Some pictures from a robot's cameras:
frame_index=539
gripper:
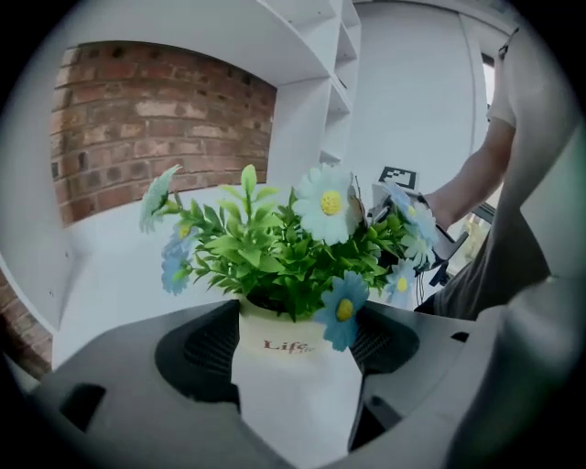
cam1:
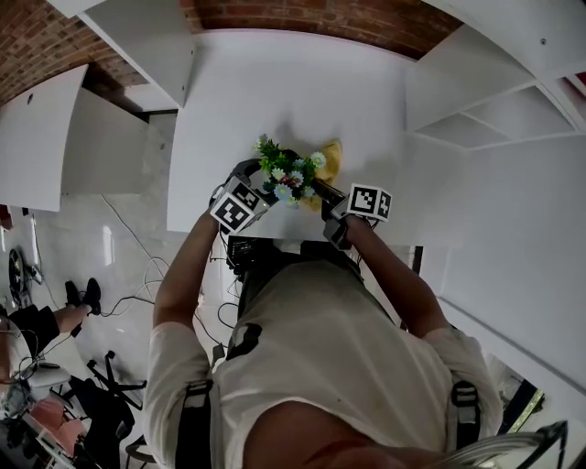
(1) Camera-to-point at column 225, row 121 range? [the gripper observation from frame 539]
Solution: 39.4 cm
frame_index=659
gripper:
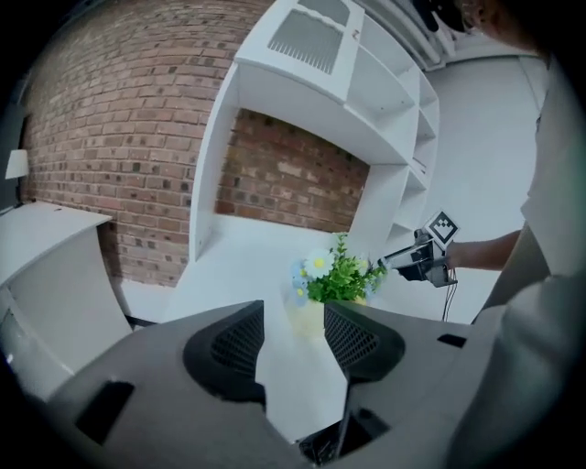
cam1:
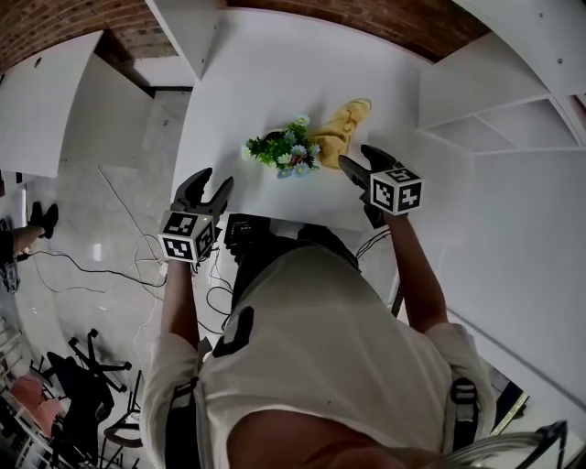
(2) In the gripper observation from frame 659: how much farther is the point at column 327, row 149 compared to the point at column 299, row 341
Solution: 42.8 cm
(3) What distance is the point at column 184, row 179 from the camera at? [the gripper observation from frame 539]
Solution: 37.3 cm
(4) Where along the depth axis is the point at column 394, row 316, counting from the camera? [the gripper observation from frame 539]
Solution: 5.0 cm
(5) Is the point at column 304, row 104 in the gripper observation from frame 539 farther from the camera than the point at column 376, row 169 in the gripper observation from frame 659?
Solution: nope
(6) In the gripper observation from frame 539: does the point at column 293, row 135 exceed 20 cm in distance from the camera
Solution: yep
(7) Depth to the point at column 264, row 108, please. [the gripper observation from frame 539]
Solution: 48.8 cm
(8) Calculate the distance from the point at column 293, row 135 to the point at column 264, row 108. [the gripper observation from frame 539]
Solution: 23.8 cm
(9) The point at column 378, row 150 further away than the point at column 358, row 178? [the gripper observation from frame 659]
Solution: nope
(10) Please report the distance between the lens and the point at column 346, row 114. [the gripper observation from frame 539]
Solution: 52.9 cm
